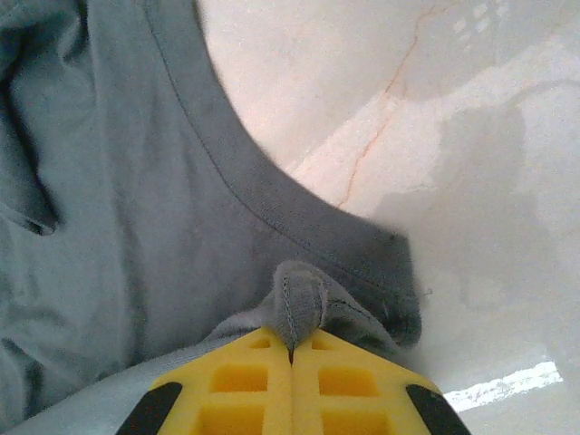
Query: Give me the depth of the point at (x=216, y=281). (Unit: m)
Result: Looks like 0.208 metres.
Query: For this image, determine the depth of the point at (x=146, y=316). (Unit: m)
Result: It's 0.236 metres away.
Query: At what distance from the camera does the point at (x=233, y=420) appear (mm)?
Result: About 60 millimetres.
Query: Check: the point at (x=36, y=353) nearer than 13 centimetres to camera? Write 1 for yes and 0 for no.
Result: 0
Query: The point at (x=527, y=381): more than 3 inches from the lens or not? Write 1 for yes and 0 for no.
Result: 1
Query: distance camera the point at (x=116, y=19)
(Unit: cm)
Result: Around 20.0 centimetres.
